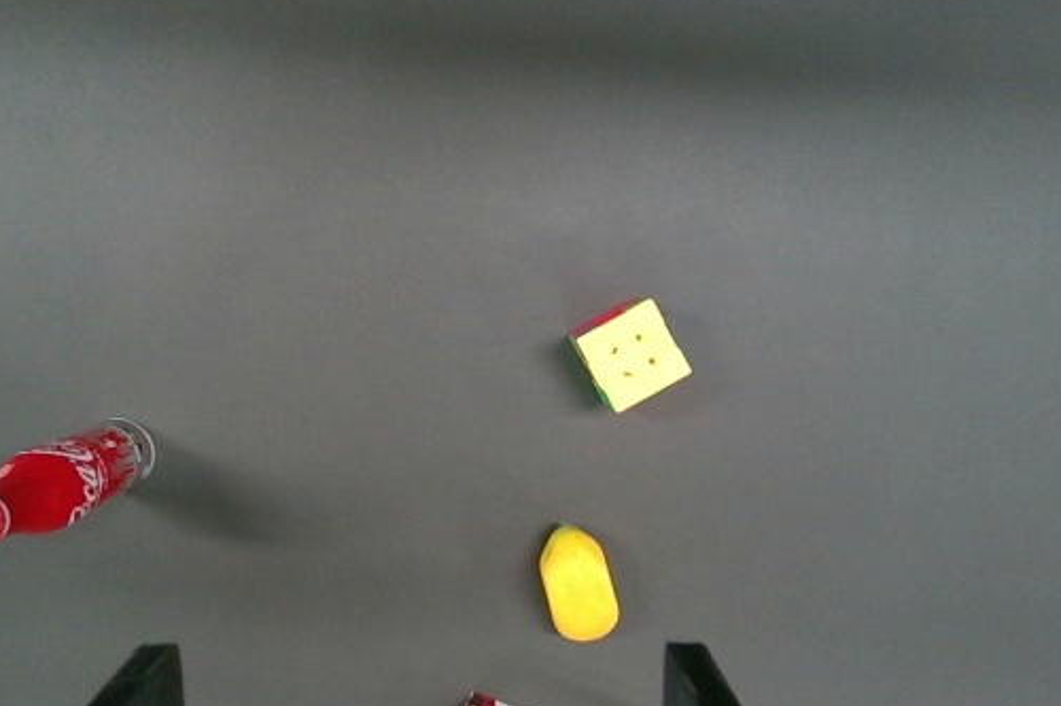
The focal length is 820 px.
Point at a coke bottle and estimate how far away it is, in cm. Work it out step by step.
Location: (58, 482)
Edge pixels: (30, 448), (58, 528)
Size in pixels = sqrt((58 - 30)**2 + (528 - 448)**2) = 85 px
Physical size ~ 5.2 cm
Distance = focal length * physical size / size in pixels = 820 * 5.2 / 85 = 50.2 cm
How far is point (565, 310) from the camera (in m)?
0.593
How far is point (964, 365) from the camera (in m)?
0.599
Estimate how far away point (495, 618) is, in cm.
61.7
